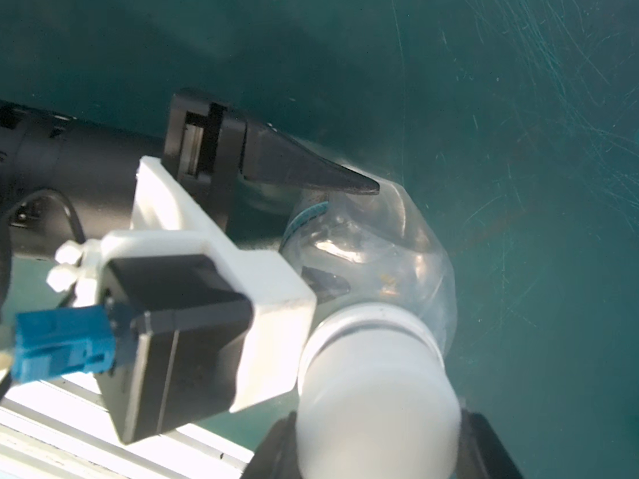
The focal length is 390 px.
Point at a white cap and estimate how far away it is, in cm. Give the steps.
Position in the image: (377, 425)
Endpoints: (298, 407), (460, 420)
Size in pixels = sqrt((460 - 298)^2 + (420 - 407)^2) = 163 px
Actual size ≈ 3.8 cm
Depth = focal length * actual size / size in pixels = 390 * 3.8 / 163 = 9.1 cm
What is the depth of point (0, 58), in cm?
21.1
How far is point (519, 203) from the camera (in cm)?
26.8
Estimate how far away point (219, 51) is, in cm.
22.4
